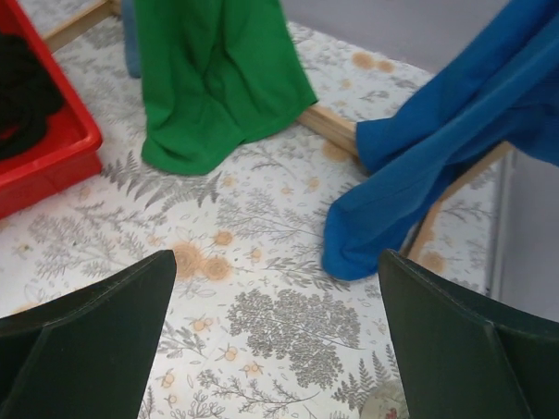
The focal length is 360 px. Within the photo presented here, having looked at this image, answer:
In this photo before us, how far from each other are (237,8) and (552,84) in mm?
367

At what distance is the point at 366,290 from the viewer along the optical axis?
44.7 centimetres

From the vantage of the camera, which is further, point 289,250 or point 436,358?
point 289,250

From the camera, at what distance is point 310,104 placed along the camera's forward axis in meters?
0.496

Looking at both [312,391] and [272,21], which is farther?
[272,21]

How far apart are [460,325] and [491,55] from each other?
0.387 metres

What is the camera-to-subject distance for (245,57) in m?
0.486

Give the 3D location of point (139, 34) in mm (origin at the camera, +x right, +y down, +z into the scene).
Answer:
(-147, -184, 380)

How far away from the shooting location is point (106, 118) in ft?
1.645

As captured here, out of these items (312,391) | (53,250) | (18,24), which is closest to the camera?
(312,391)

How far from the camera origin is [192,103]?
1.578 feet

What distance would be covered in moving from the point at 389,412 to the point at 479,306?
0.289 metres

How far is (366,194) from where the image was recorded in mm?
380

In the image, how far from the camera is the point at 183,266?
1.405 ft

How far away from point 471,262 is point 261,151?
32.3 centimetres

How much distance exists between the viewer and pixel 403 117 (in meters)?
0.455

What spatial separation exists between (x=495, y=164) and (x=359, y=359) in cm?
38.1

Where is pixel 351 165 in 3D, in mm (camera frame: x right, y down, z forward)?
(103, -64, 524)

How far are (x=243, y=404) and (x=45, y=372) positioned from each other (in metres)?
0.353

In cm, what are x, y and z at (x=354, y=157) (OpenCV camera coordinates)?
(10.9, -7.6, 53.1)

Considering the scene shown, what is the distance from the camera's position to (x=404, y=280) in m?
0.116

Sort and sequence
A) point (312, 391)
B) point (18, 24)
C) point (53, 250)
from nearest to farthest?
point (312, 391), point (53, 250), point (18, 24)

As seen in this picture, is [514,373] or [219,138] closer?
[514,373]
